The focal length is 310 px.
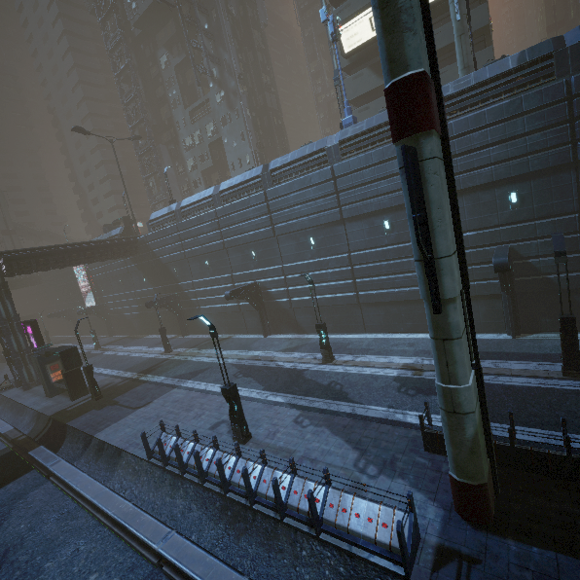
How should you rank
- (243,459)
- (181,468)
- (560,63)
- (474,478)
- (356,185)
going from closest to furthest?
1. (474,478)
2. (243,459)
3. (181,468)
4. (560,63)
5. (356,185)

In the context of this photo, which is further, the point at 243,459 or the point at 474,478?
the point at 243,459

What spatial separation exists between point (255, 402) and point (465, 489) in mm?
10675

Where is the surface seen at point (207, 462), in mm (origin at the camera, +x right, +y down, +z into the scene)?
(-2993, 6310, 11516)

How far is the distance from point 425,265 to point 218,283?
2564 cm

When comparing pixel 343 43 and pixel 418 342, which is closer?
pixel 418 342

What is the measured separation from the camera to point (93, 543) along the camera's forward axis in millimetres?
11136

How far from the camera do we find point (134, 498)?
12642 millimetres

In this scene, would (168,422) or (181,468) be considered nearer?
(181,468)

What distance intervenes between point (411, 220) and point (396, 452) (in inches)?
315

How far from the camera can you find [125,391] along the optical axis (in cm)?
2212

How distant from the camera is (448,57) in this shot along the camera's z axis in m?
25.8

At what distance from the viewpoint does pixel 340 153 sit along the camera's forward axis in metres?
20.5

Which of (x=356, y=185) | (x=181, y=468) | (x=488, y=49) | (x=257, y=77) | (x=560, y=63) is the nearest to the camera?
(x=181, y=468)

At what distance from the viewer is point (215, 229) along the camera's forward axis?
93.4ft

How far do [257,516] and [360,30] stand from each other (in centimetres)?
3573

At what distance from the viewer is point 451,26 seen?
24.2 meters

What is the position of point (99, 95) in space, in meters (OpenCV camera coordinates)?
(-38.21, -39.08, 62.81)

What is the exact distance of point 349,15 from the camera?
28093 millimetres

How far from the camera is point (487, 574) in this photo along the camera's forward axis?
21.4 feet

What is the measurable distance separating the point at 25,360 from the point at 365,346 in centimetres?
3172

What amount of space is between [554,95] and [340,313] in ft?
54.0

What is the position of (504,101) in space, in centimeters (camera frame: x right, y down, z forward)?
(1044, -915, 1484)
